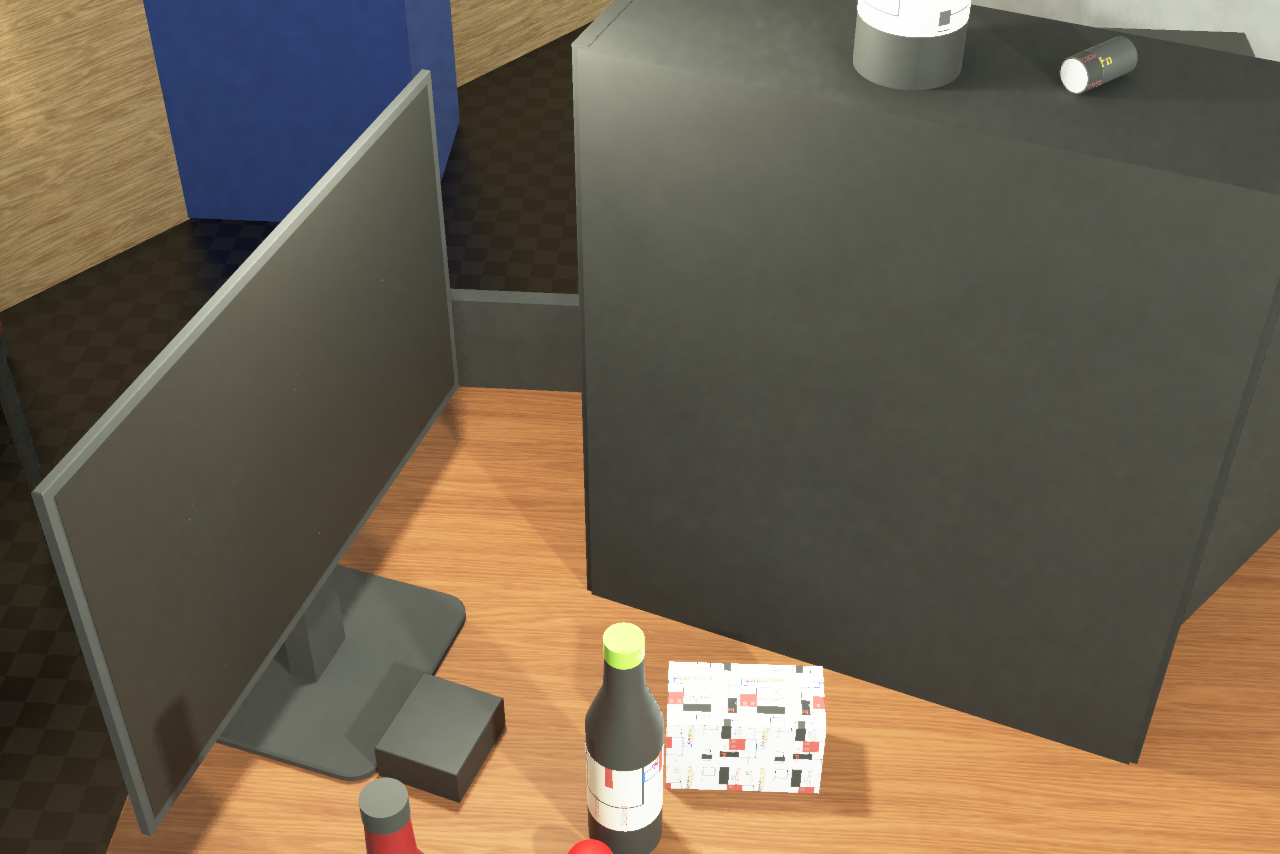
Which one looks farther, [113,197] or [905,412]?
[113,197]

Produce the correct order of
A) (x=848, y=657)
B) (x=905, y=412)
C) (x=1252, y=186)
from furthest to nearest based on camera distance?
(x=848, y=657) > (x=905, y=412) > (x=1252, y=186)

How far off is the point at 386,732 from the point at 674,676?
0.802 feet

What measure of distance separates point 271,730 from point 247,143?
2.230 metres

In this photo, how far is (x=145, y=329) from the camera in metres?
3.258

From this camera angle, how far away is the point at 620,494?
4.758 feet

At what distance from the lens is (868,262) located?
119.5cm

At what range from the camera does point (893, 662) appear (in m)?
1.440

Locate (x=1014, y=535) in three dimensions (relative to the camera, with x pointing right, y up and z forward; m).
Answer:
(0.293, -0.085, 1.296)

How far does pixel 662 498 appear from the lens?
1.432 m

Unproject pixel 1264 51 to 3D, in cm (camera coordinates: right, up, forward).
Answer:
(132.0, 79.4, 350.4)

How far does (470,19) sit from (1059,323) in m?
2.979

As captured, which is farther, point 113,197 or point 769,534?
point 113,197

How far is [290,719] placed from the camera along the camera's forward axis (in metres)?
1.423

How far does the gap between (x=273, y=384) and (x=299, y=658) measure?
0.312 m

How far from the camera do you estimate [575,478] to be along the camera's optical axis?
1.672 m

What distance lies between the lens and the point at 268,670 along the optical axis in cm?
146.5
